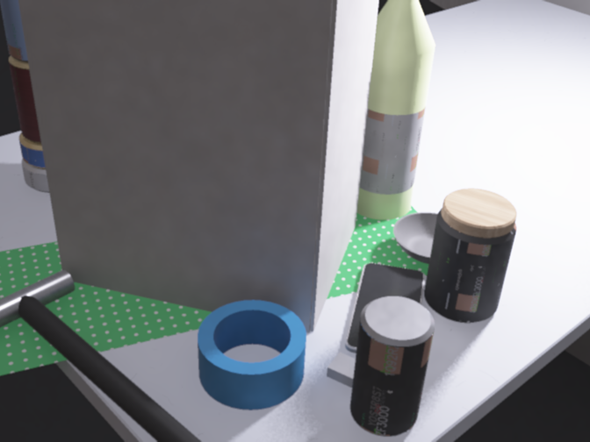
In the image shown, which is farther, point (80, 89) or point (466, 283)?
point (466, 283)

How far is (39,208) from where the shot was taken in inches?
39.72

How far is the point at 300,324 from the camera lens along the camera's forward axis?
76.7 cm

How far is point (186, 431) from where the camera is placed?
2.237 feet

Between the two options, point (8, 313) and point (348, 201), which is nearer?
point (8, 313)

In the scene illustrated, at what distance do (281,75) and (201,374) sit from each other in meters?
0.300

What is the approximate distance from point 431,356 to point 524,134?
57.9cm

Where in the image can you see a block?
(341, 369)

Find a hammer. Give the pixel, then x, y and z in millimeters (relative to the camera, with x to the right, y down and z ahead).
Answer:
(78, 352), at (-212, 129, 757)

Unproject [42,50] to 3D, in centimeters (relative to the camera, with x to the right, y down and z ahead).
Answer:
(-23.7, -16.1, 72.9)

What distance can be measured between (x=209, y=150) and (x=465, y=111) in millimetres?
698

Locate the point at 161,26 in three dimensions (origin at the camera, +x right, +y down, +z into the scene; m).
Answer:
(-0.117, -0.172, 0.681)

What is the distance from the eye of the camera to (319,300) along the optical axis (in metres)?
0.827

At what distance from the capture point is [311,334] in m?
0.827

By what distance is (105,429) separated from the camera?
74.92 inches

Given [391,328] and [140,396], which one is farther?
[140,396]

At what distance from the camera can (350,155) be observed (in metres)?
0.852

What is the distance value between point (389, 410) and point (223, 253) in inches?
9.42

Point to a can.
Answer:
(391, 365)

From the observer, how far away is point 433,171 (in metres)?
1.134
